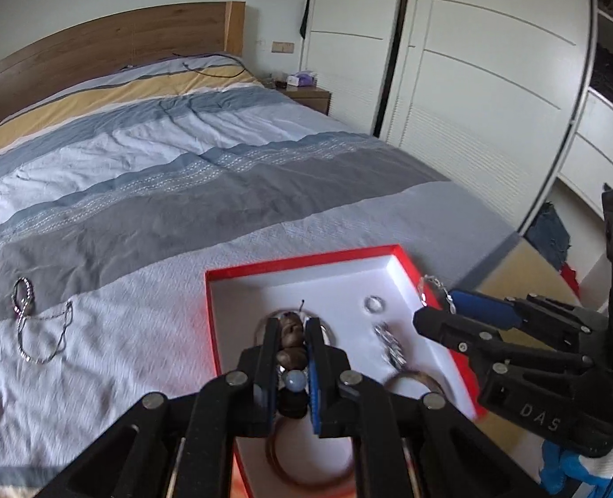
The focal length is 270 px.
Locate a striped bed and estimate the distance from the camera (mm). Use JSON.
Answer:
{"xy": [165, 169], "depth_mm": 416}

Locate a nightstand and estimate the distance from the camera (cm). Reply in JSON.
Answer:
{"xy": [307, 93], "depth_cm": 146.9}

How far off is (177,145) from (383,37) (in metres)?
1.254

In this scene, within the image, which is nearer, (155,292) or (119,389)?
(119,389)

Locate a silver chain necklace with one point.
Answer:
(38, 333)

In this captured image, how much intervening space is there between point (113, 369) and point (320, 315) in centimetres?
20.4

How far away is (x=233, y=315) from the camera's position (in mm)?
239

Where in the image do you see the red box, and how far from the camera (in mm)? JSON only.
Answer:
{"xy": [298, 266], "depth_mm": 263}

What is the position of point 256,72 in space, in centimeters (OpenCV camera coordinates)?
(-32.4, -120.7, 154.8)

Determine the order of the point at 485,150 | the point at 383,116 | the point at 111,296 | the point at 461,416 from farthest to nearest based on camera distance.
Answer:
the point at 383,116 → the point at 485,150 → the point at 111,296 → the point at 461,416

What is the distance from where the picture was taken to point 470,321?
12.3cm

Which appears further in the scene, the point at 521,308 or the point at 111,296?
the point at 111,296

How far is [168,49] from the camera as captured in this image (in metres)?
1.079

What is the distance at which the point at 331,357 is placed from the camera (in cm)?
9.2

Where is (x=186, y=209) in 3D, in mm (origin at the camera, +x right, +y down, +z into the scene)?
(-161, -54, 339)

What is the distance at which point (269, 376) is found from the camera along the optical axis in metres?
0.080

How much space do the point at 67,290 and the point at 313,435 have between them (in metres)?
0.298

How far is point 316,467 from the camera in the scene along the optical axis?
156 mm

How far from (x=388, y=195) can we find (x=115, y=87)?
4.029 ft

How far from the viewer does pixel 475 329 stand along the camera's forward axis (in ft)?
0.377

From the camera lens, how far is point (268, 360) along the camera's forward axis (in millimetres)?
89
